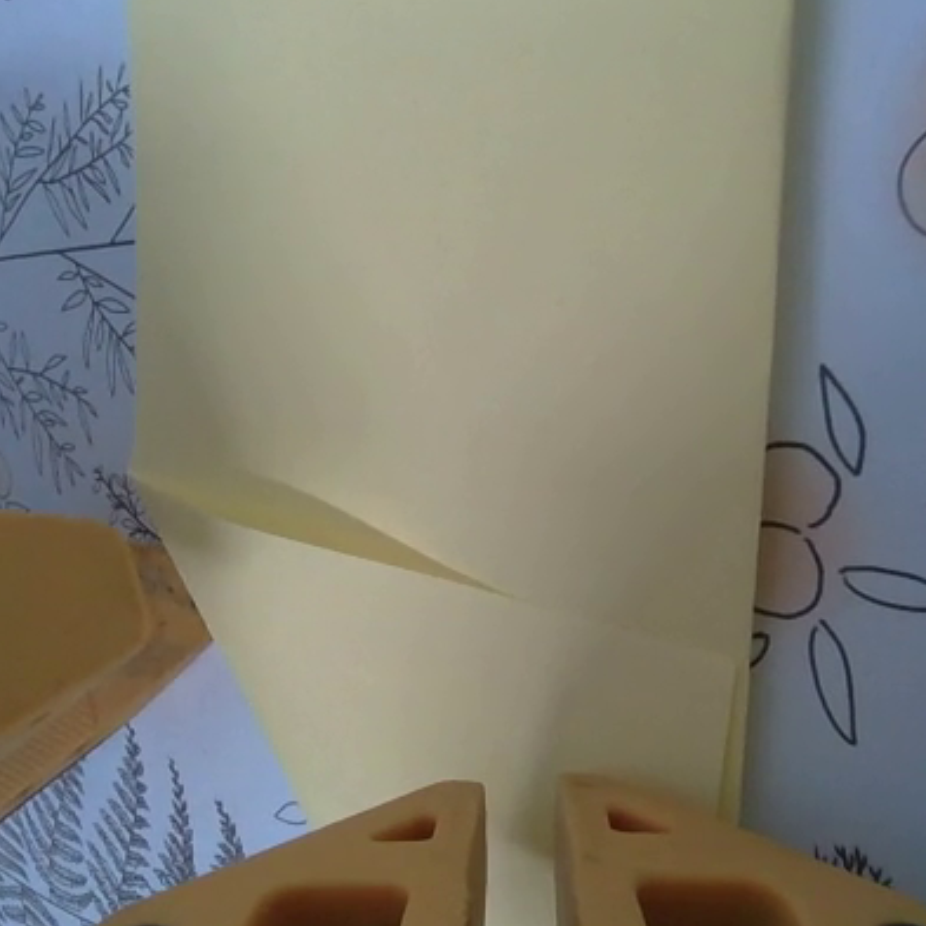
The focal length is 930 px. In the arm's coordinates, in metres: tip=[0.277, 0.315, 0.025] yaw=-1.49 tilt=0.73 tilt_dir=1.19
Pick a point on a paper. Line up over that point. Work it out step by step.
Paper: at (467, 232)
Spot straight below the gripper: (571, 794)
Gap right in the picture ≈ -0.013 m
Gap up in the picture ≈ 0.059 m
Picture right, in the arm's axes = (cos(yaw), sin(yaw)) = (cos(-1.49), sin(-1.49)) = (0.081, -0.997)
Picture up, in the arm's axes = (-sin(yaw), cos(yaw)) = (0.997, 0.081)
Move = gap right × picture right + gap up × picture up = -0.013 × (0.081, -0.997) + 0.059 × (0.997, 0.081) = (0.058, 0.018) m
New position = tip + move = (0.277, 0.315) + (0.058, 0.018) = (0.335, 0.333) m
Distance to move = √(0.058² + 0.018²) = 0.061 m
Already lined up (within 0.02 m)? 0.061 ≥ 0.02, so no
